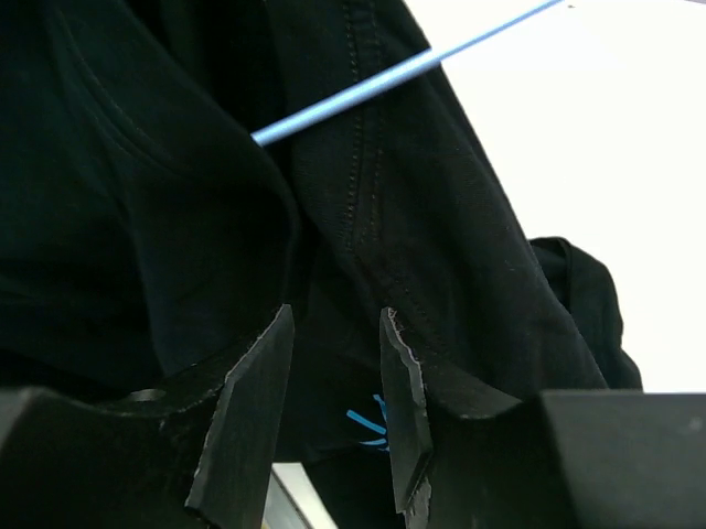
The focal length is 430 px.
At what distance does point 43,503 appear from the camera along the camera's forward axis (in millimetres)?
34

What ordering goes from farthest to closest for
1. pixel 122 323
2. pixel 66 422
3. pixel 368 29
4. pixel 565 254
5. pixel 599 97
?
pixel 599 97, pixel 565 254, pixel 122 323, pixel 368 29, pixel 66 422

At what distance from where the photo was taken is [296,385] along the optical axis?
21.0 centimetres

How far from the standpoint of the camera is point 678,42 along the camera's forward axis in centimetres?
49.0

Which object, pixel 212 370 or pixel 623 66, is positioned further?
pixel 623 66

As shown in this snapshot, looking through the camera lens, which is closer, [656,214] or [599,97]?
[656,214]

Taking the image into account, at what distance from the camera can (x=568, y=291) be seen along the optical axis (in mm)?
319

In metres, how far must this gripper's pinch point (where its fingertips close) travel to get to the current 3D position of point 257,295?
0.03

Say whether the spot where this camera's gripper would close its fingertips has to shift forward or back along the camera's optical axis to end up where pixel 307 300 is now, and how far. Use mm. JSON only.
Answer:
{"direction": "forward", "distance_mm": 27}

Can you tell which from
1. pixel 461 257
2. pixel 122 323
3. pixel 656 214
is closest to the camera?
pixel 461 257

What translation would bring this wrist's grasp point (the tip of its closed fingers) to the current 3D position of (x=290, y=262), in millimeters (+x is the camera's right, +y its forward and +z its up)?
(-16, 6, 20)

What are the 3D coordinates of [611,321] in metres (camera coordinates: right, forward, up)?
(0.178, 0.294, -0.035)

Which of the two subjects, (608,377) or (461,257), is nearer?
(461,257)

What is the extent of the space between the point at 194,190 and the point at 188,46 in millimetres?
38

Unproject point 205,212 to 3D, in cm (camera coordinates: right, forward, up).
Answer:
(-4.6, 13.5, 1.8)

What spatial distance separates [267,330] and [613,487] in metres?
0.10

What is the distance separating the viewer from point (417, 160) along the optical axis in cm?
12.9

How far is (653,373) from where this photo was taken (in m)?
0.31

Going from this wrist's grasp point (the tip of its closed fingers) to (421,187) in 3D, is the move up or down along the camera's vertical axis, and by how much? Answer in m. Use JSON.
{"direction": "up", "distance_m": 0.042}

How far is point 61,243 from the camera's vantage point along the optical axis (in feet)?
0.47

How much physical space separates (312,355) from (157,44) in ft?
0.44

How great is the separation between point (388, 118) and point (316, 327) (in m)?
0.10

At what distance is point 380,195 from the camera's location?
13.2cm

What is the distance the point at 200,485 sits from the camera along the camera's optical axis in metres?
0.06

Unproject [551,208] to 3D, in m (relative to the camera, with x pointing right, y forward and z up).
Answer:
(0.187, 0.406, 0.059)

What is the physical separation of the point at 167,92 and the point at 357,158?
0.174 feet

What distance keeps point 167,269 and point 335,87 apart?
7.8 cm
